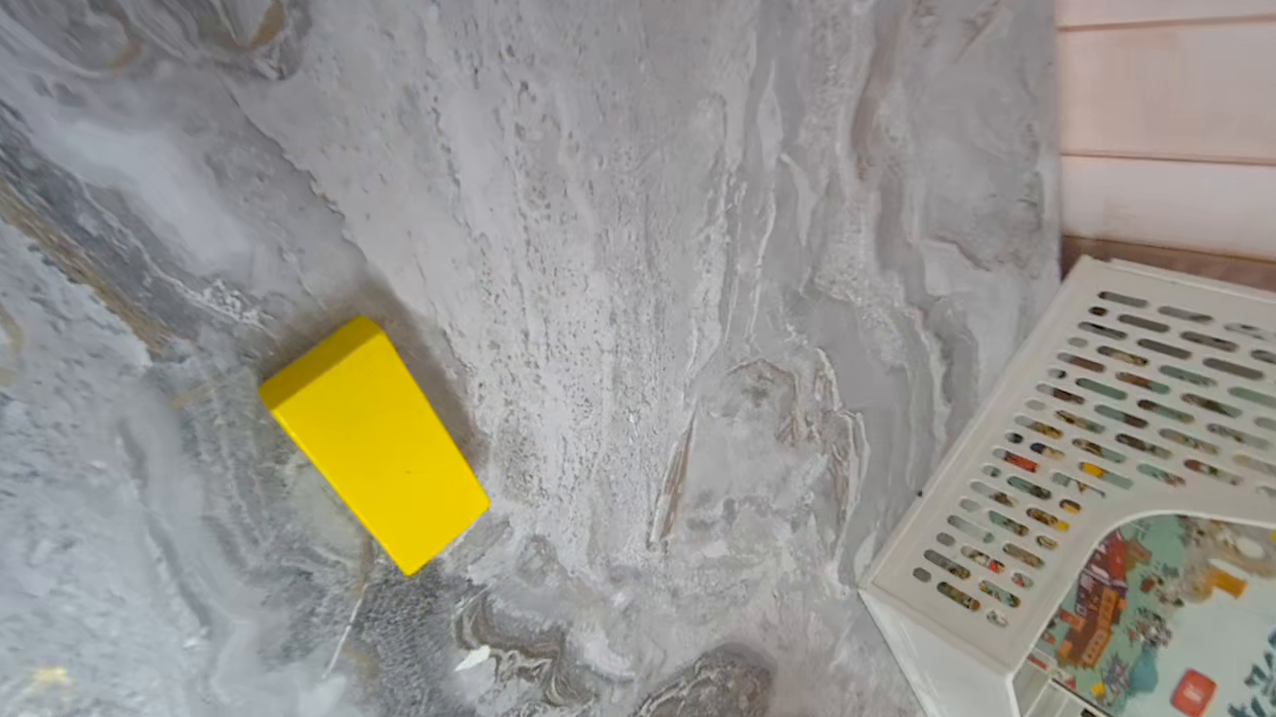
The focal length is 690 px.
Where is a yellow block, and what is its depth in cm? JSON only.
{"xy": [350, 404], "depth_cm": 16.3}
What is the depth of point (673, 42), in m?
0.201
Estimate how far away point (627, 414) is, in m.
0.241
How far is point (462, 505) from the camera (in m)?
0.193
